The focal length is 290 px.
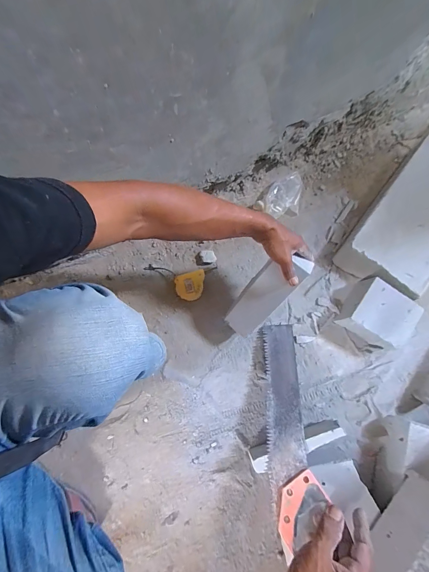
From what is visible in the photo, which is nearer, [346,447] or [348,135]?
[346,447]

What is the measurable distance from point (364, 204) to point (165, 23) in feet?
2.18

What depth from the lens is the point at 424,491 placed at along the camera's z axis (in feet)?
1.69

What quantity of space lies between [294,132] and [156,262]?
0.42 meters

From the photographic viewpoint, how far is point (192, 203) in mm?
388

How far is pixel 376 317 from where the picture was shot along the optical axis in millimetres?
649

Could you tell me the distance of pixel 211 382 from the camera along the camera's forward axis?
0.66 m

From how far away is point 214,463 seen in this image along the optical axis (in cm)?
62.0

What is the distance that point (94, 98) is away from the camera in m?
0.34

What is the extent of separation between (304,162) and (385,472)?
0.75m

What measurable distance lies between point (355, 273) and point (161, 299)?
48.6cm

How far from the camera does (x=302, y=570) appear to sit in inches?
11.43

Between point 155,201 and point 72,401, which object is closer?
point 72,401

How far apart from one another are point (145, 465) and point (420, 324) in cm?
73.1

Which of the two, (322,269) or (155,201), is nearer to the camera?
(155,201)

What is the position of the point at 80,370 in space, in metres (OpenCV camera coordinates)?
(-0.108, 0.069, 0.223)

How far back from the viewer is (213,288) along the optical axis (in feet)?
2.32

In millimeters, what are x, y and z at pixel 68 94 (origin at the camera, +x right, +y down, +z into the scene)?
(-166, -215, 322)

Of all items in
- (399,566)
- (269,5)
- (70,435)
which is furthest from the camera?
(70,435)

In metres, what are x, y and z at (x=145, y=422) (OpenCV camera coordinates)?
(-0.158, 0.311, 0.628)

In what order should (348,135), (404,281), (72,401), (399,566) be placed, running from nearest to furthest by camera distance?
(72,401) < (399,566) < (404,281) < (348,135)

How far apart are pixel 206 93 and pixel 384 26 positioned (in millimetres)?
296

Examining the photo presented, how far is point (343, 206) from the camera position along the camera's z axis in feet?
2.57
